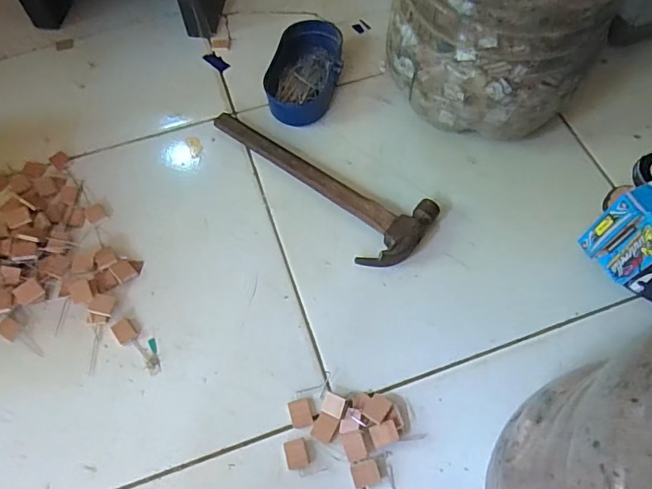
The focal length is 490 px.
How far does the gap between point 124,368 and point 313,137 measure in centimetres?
35.0

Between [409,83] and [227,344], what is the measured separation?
1.159 ft

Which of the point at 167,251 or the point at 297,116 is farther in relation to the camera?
the point at 297,116

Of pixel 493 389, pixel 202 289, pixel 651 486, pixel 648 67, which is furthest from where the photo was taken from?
pixel 648 67

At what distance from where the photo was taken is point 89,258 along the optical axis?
549 mm

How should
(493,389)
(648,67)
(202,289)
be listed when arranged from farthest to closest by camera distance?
(648,67) → (202,289) → (493,389)

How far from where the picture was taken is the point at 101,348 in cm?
50.5

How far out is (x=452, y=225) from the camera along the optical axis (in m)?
0.565

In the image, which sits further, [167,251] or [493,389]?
[167,251]

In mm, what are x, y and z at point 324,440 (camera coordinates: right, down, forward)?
(-1, 181, 456)

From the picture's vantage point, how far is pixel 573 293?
0.525 metres

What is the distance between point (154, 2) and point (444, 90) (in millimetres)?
503

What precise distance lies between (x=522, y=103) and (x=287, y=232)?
29.1cm

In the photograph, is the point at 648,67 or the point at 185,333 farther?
the point at 648,67

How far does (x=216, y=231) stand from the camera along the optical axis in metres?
0.571

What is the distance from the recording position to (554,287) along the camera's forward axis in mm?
531

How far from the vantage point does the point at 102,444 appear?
466mm

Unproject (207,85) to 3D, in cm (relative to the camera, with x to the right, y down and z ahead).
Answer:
(-16.2, -21.9, 68.0)

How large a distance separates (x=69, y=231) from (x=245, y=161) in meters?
0.217

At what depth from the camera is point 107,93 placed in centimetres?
67.9

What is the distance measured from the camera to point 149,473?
0.455 m

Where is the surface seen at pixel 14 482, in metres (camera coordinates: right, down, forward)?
(-0.282, 0.216, 0.453)

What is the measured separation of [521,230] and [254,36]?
460 millimetres
